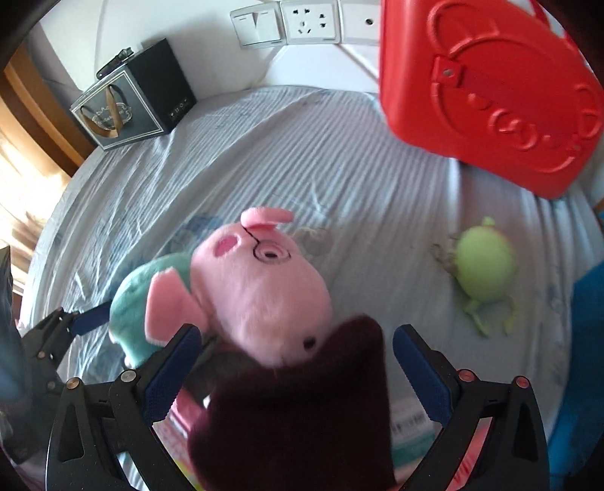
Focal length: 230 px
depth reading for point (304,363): 11.3 cm
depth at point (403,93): 17.0 cm
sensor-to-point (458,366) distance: 14.8 cm
